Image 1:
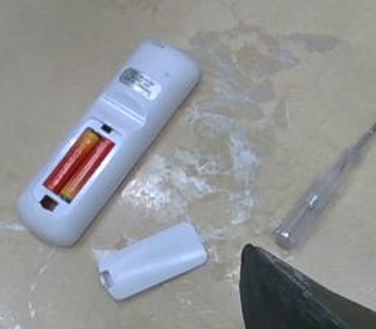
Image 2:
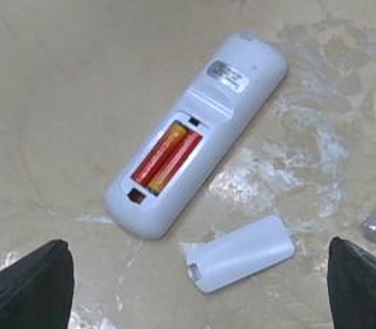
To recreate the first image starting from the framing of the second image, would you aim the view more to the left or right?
right
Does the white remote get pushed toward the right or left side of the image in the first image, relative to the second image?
left
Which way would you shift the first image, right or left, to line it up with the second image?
right
